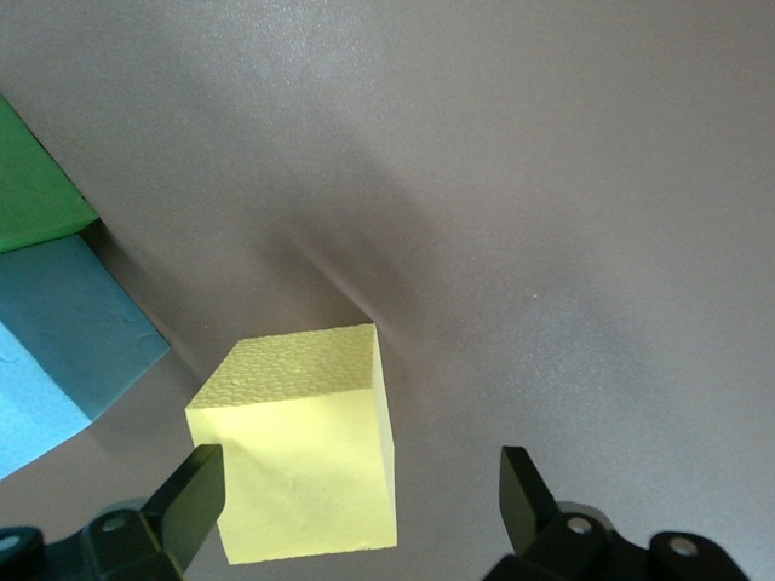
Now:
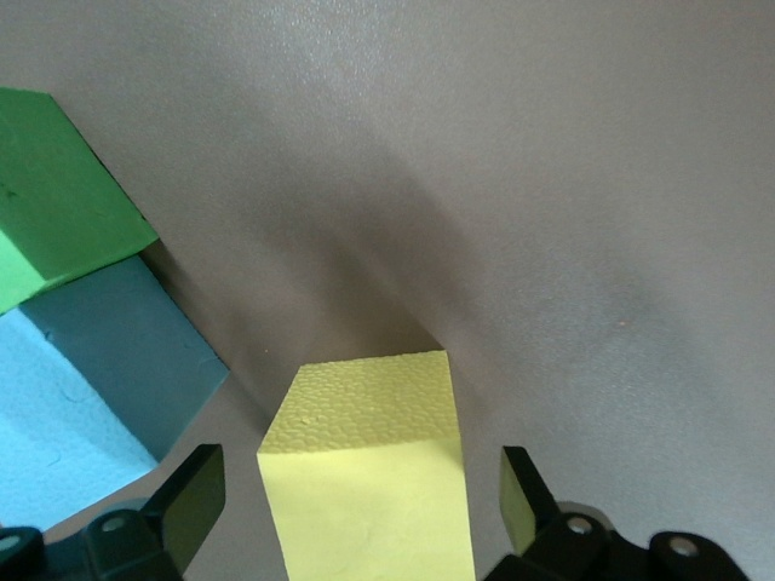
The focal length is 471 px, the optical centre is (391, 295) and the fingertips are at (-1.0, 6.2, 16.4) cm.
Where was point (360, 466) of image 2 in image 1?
[281, 417]
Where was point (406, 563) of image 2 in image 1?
[329, 512]
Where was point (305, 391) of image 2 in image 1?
[239, 360]
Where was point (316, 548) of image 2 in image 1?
[244, 500]
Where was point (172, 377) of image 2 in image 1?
[109, 346]
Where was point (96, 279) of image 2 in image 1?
[32, 252]
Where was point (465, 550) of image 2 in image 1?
[383, 497]
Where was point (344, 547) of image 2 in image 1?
[271, 498]
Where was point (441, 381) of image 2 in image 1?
[365, 347]
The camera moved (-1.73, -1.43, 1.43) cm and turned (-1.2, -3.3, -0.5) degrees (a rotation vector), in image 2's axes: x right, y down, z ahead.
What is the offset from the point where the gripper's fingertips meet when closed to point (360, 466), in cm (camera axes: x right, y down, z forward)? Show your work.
Same point in image 1: (281, 417)
Lens distortion: small
With the camera's turn undone = (281, 417) rotated by (1.2, 3.3, 0.5) degrees = (309, 404)
Disparity in y = 404 − 466 = -62 px
Pixels from centre = 404 − 295 = 109 px
Depth = (focal length × move down − pixels from centre × move ahead) ÷ disparity = (471 × (-1.43) − 109 × 1.43) ÷ (-62) = (-673.53 − 155.87) ÷ (-62) = -829.4 ÷ (-62) = 13.4 cm
Right of the camera = (x − centre x) × depth ÷ focal length = (360 − 391) × 13.4 ÷ 471 = -0.9 cm
Down from the camera = (y − centre y) × depth ÷ focal length = (466 − 295) × 13.4 ÷ 471 = 4.9 cm
From the fingertips = (right, down, depth) − fingertips = (-0.9, 4.9, 13.4) − (-1.0, 6.2, 16.4) = (0.1, -1.3, -3.0) cm
Is that point where the fingertips would close? maybe
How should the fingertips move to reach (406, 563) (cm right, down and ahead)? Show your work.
Same point in image 1: (329, 512)
Lens distortion: small
With the camera's turn undone = (329, 512) rotated by (1.2, 3.3, 0.5) degrees = (355, 498)
Disparity in y = 498 − 563 = -65 px
Pixels from centre = 498 − 295 = 203 px
Depth = (focal length × move down − pixels from centre × move ahead) ÷ disparity = (471 × (-1.43) − 203 × 1.43) ÷ (-65) = (-673.53 − 290.29) ÷ (-65) = -963.82 ÷ (-65) = 14.8 cm
Right of the camera = (x − centre x) × depth ÷ focal length = (406 − 391) × 14.8 ÷ 471 = 0.5 cm
Down from the camera = (y − centre y) × depth ÷ focal length = (563 − 295) × 14.8 ÷ 471 = 8.4 cm
From the fingertips = (right, down, depth) − fingertips = (0.5, 8.4, 14.8) − (-1.0, 6.2, 16.4) = (1.5, 2.2, -1.6) cm
Is that point where the fingertips would close? no
